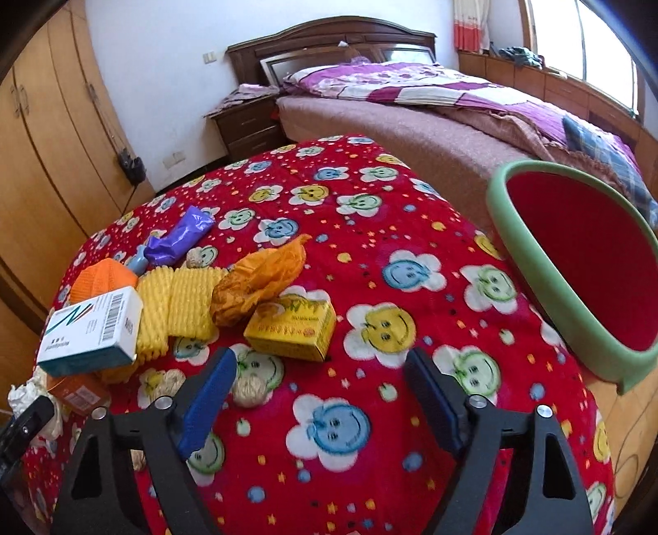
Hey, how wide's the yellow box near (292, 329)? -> about 4.4cm
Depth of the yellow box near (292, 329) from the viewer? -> about 11.8cm
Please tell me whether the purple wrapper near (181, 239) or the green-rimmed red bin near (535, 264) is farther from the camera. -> the purple wrapper
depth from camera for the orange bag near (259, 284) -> about 13.0cm
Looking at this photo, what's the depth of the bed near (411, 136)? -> about 62.2cm
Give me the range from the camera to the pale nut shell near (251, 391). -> about 11.4cm
